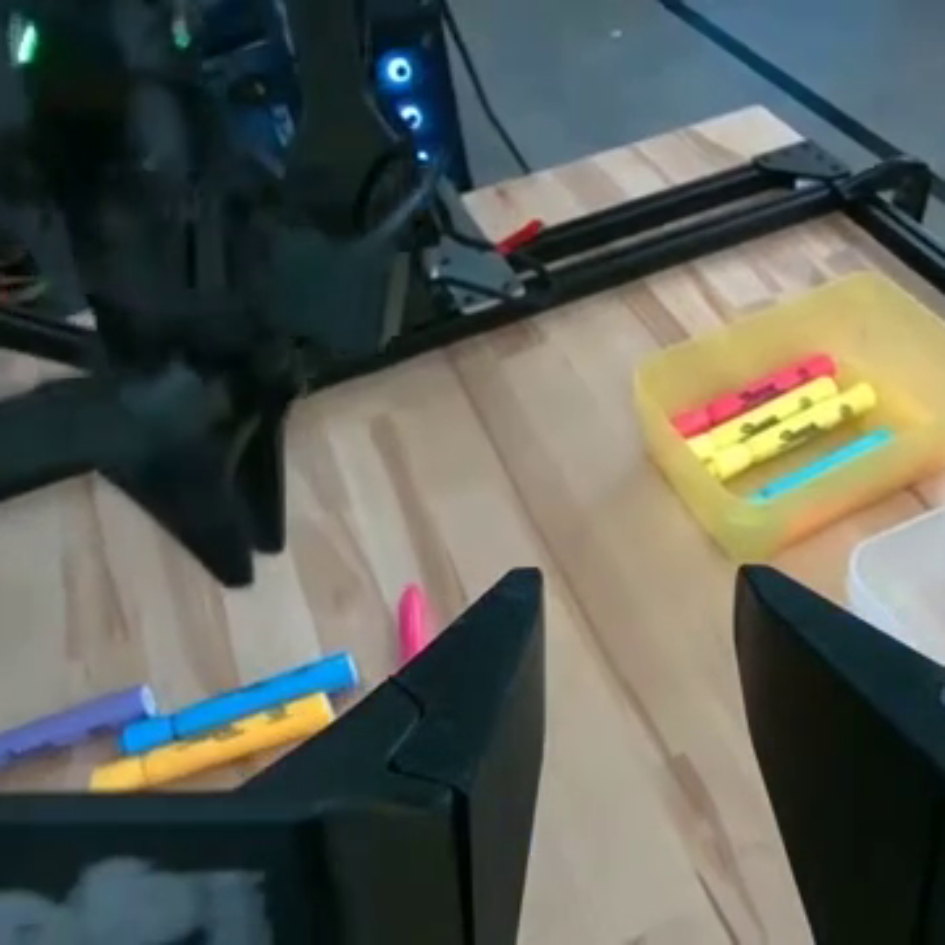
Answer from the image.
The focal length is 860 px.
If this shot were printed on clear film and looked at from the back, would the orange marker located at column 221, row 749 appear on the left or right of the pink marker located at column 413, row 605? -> right
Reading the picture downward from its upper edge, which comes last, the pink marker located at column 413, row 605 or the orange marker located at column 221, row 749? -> the orange marker
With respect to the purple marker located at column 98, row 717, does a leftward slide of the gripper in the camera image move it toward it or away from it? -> toward it
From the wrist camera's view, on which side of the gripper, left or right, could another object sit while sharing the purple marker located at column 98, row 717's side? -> left
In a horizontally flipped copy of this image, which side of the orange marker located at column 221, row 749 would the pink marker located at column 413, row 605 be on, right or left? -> left
